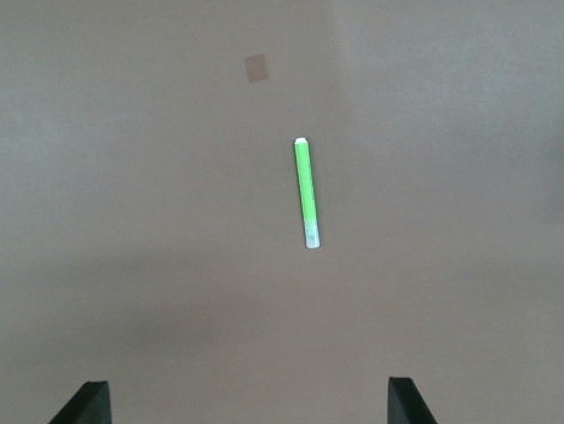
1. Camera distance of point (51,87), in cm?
Its depth is about 56.1 cm.
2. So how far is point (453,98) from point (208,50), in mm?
Around 295 mm.
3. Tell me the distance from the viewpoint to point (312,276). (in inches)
Roughly 22.9 in from the viewpoint.
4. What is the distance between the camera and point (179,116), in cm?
56.3 cm.
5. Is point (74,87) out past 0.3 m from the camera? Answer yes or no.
yes
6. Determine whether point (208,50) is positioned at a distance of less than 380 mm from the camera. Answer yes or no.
no
